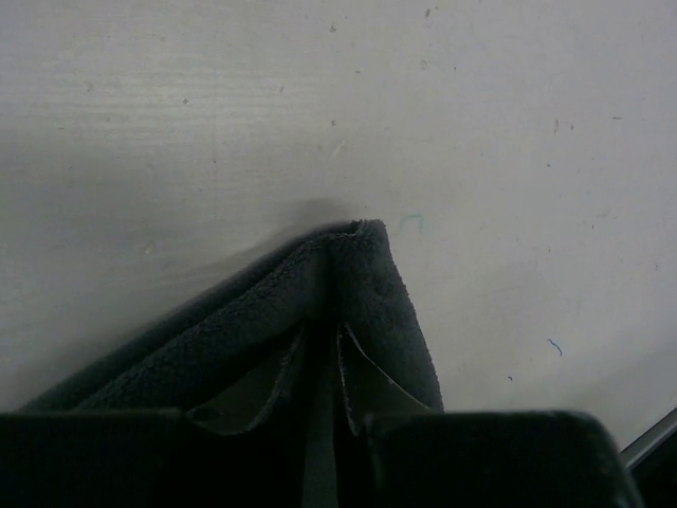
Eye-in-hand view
What's the camera's distance to the spot at [267, 32]?
[A] 6.2 centimetres
[B] 12.7 centimetres
Answer: [B] 12.7 centimetres
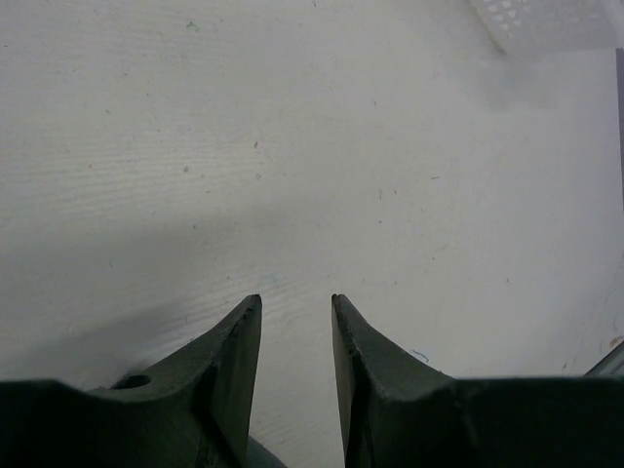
What's the camera's distance to the spot at [34, 124]?
[A] 10.7 centimetres
[B] 16.6 centimetres
Answer: [B] 16.6 centimetres
